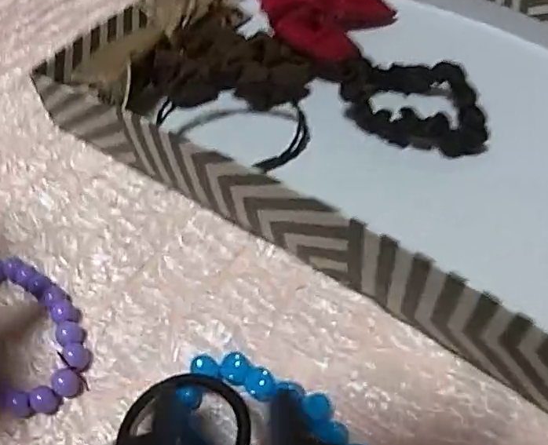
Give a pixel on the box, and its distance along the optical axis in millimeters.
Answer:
(318, 228), 143 millimeters

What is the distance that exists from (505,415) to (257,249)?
10.2cm

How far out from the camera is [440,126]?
0.638ft

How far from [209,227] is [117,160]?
0.211 ft

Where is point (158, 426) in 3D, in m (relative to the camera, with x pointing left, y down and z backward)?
(0.025, 0.045, -0.097)

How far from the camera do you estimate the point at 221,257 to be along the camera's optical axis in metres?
0.172

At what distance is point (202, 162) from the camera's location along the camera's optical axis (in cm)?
16.0

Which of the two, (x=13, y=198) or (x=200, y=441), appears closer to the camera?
(x=200, y=441)

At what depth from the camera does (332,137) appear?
0.208m

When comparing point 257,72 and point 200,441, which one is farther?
point 257,72

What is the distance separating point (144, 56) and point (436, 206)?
0.148 meters

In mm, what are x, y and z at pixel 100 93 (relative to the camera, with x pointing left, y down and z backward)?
(76, -60, -201)

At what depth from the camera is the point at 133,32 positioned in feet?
0.744

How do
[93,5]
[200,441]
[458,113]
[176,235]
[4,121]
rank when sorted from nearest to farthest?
[200,441], [176,235], [458,113], [4,121], [93,5]

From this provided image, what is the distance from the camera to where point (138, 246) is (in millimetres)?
178

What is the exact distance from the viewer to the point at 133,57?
8.29 inches

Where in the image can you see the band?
[241, 432]

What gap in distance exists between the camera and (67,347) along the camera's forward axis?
0.146 meters

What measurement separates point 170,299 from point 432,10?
0.821ft
